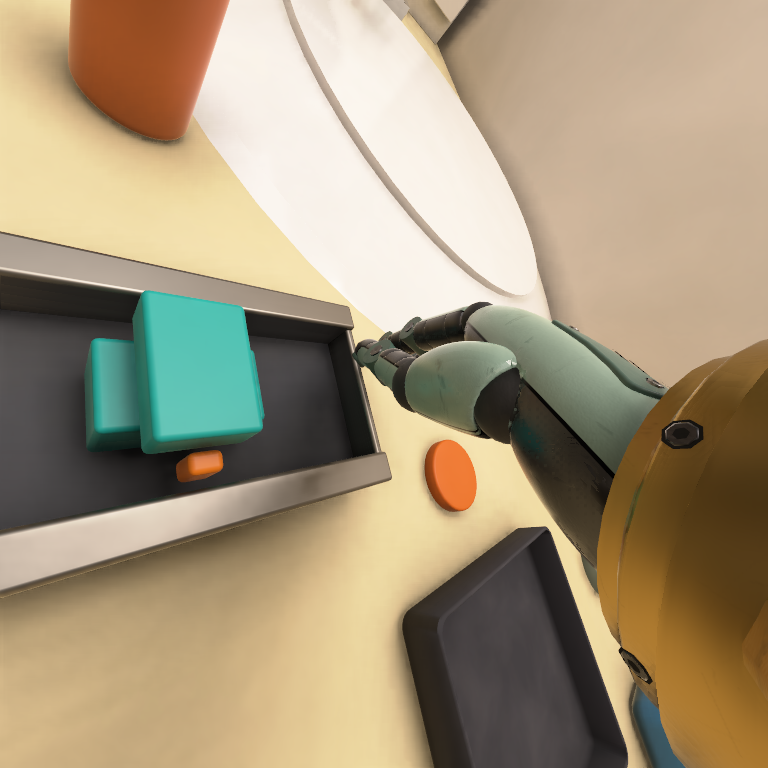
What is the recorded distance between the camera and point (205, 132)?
0.210 meters

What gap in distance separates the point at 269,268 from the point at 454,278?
0.196 meters

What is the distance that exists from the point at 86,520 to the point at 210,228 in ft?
0.525

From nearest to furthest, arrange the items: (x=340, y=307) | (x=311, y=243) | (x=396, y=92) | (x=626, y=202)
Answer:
(x=340, y=307)
(x=311, y=243)
(x=396, y=92)
(x=626, y=202)

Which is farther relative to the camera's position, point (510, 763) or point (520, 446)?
point (510, 763)

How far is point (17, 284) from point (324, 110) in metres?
0.269

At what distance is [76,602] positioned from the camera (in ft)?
0.345

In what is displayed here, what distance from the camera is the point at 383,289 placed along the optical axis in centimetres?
27.0

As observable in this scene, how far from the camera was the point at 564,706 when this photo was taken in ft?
0.808

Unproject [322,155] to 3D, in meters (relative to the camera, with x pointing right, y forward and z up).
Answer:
(-0.048, 0.260, 0.179)

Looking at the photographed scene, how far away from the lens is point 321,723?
13.9 cm

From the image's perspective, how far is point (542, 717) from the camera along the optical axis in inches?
8.91

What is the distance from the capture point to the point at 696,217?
490 millimetres

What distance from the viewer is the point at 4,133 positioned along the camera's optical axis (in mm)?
136

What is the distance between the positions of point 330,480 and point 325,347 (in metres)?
0.085

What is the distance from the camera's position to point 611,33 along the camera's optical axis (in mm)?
564

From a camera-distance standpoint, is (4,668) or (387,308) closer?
(4,668)

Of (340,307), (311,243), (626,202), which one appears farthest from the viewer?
(626,202)

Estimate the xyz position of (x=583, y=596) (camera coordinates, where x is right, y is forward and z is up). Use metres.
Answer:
(0.200, 0.332, -0.213)

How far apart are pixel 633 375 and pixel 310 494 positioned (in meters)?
0.114

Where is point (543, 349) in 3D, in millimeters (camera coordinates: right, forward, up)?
(36, 75, 8)

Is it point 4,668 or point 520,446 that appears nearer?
point 520,446

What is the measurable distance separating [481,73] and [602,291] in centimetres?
57.3
